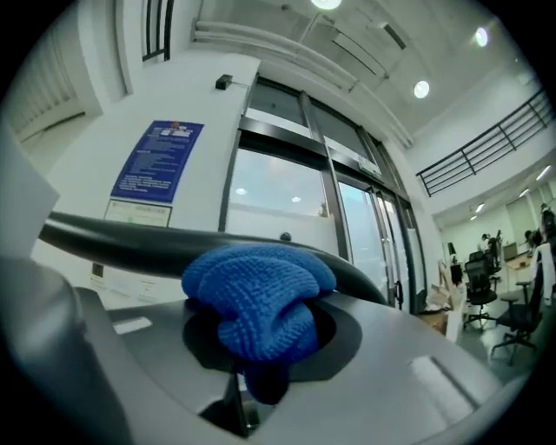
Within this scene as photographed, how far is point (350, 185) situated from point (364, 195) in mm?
252

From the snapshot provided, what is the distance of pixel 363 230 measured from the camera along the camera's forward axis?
4.074ft

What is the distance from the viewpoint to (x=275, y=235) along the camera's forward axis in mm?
885

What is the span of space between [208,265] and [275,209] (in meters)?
0.896

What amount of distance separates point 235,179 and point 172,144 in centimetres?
50.8

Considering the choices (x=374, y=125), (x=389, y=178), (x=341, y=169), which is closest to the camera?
(x=341, y=169)

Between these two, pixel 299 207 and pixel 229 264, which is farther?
pixel 299 207

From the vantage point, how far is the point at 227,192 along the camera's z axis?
2.610 feet

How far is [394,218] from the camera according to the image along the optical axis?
1.625 meters

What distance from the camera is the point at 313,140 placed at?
124.7cm

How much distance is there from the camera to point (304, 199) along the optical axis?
111.0cm

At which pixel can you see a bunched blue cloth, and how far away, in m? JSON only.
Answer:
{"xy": [256, 299], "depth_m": 0.054}

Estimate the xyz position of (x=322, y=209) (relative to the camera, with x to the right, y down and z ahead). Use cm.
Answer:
(40.6, -9.4, 115.7)

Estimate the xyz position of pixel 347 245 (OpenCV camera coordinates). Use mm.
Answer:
(568, 206, 986)

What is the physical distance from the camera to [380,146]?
8.965 feet

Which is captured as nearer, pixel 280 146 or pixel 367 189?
pixel 280 146

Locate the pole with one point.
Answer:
(130, 247)

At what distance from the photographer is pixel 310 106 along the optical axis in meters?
1.752

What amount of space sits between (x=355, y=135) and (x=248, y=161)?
9.150ft
